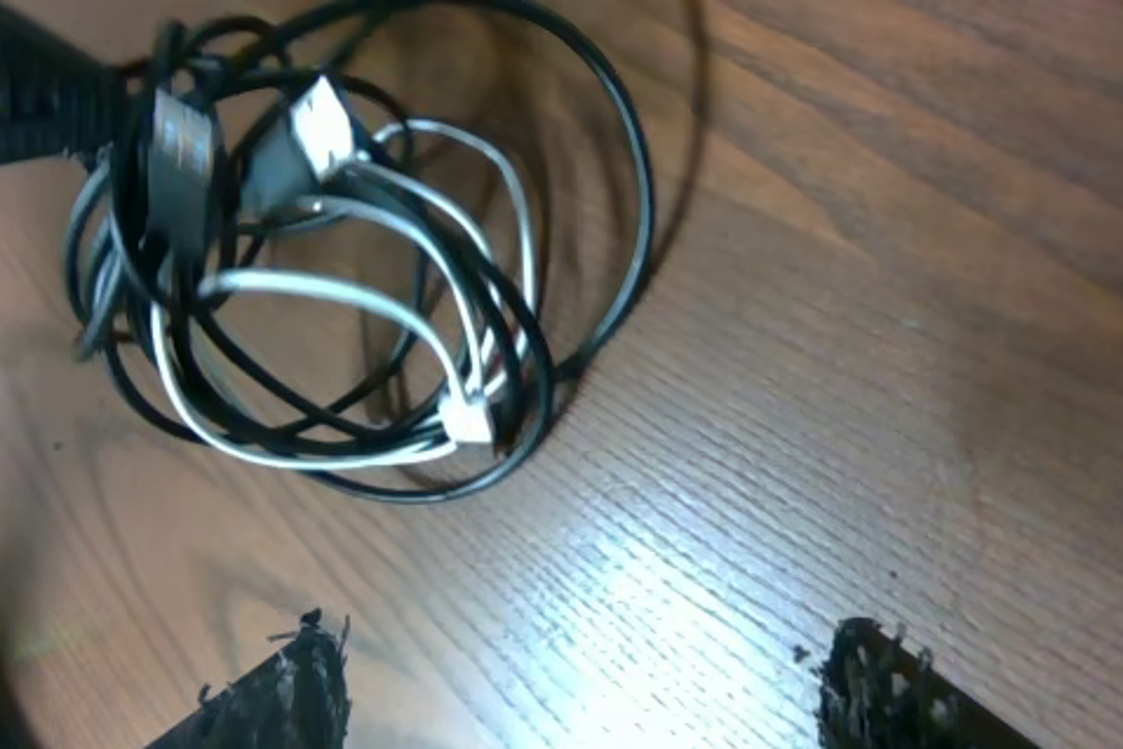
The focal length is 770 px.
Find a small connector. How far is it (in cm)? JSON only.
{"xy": [308, 149], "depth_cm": 18.2}
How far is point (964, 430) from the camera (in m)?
0.173
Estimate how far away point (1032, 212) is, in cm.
16.6
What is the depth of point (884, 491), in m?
0.181
